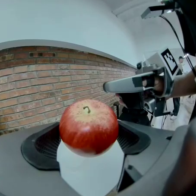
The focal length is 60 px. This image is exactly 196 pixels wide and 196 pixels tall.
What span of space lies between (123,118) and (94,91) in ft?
2.55

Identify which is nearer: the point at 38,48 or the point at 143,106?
the point at 143,106

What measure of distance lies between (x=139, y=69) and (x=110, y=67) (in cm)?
95.0

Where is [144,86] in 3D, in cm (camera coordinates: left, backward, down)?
(-10.1, -12.6, -2.3)

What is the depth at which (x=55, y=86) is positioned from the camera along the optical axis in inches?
18.60

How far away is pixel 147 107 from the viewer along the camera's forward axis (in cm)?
15.7

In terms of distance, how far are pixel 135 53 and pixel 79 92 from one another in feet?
8.49

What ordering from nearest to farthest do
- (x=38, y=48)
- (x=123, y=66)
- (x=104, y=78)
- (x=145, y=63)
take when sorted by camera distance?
(x=145, y=63) → (x=38, y=48) → (x=104, y=78) → (x=123, y=66)

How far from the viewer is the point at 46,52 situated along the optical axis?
36.2 cm

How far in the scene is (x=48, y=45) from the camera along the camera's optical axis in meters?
0.33

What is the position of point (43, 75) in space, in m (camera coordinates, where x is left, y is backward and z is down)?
(0.425, -0.386, -0.174)

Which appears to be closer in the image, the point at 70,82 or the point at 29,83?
the point at 29,83

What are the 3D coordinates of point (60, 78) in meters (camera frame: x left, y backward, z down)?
(0.324, -0.494, -0.174)

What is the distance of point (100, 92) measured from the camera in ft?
2.94

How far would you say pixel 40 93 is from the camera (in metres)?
0.39

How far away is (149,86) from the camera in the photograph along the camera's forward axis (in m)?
0.12

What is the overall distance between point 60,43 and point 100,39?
19.21 inches

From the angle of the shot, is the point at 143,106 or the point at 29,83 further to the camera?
the point at 29,83

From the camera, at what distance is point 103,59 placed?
0.87m

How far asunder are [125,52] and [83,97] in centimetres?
136.2

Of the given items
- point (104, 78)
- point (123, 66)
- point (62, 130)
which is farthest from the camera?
point (123, 66)

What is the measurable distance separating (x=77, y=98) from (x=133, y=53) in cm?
216.2

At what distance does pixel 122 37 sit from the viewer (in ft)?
3.61
